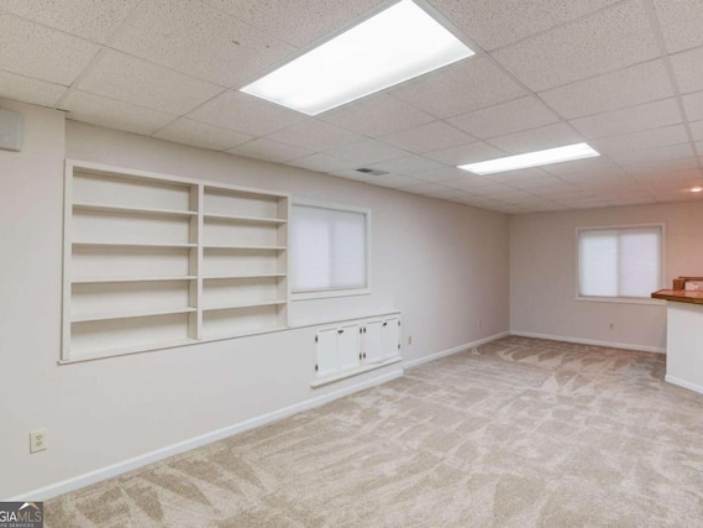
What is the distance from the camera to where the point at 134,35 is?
1.71m

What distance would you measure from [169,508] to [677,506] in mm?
2994

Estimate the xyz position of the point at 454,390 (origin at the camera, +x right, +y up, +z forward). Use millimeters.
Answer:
(1166, -1429, 4453)

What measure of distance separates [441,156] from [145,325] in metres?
2.86

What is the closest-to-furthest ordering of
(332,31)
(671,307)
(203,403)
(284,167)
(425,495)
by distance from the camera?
(332,31) < (425,495) < (203,403) < (284,167) < (671,307)

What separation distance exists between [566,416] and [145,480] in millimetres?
3543

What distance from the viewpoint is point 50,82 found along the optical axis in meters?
2.15

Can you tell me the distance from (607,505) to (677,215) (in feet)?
18.2

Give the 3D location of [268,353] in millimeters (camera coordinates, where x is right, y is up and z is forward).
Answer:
(-760, -819, 3654)

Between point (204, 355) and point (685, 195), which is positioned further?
point (685, 195)

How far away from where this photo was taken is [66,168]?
259 cm

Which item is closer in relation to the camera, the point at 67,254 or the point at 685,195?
the point at 67,254

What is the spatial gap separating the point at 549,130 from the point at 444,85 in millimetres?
1186

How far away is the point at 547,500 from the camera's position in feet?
7.80

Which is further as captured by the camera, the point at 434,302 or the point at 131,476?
the point at 434,302

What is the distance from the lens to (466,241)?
21.5 ft

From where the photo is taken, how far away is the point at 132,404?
112 inches

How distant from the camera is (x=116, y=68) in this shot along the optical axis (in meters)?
2.00

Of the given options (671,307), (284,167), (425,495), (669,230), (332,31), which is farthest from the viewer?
(669,230)

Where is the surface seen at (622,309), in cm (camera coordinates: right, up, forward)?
(456, -77, 656)

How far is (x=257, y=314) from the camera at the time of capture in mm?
3777

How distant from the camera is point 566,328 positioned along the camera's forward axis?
281 inches

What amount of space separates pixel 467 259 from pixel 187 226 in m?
4.68
